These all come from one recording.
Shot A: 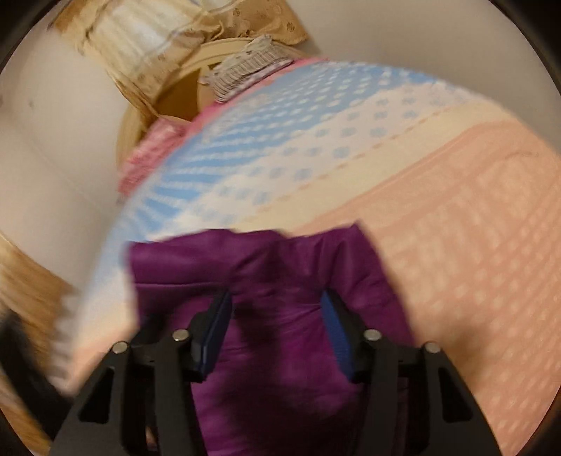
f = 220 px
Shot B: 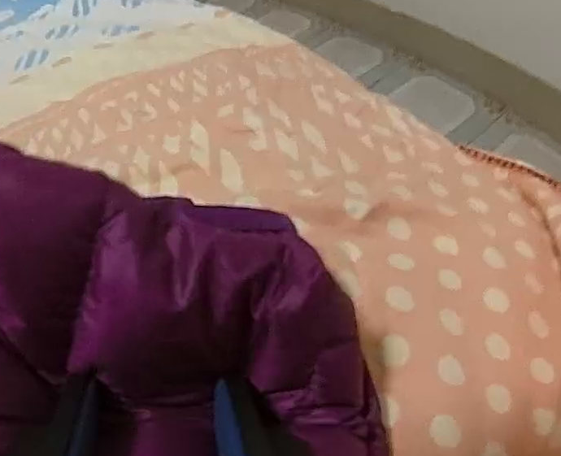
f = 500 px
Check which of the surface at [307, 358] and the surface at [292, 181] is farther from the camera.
surface at [292, 181]
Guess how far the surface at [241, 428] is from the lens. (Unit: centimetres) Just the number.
9.0
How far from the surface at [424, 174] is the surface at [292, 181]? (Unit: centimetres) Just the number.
5.8
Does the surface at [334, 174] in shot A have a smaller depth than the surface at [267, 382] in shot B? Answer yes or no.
no
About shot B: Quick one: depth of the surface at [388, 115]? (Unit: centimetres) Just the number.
24.6
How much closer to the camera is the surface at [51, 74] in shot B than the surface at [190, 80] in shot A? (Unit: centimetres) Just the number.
81.7
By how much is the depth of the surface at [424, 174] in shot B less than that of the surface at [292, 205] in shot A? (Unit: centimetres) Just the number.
7.7
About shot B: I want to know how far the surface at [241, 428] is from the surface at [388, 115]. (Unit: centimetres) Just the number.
19.3
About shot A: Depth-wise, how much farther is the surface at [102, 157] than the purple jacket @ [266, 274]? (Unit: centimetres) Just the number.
118.2
